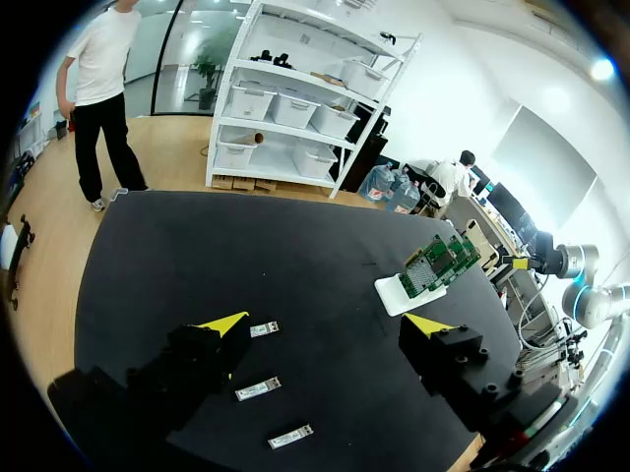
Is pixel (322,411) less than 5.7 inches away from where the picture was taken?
no
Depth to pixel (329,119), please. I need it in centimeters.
About 134 centimeters.
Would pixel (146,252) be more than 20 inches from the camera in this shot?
no
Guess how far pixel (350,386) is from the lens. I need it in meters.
Close to 0.24 meters.
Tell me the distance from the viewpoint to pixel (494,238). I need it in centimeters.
202 centimeters, roughly.
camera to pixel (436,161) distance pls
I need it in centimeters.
Close to 256 centimeters.
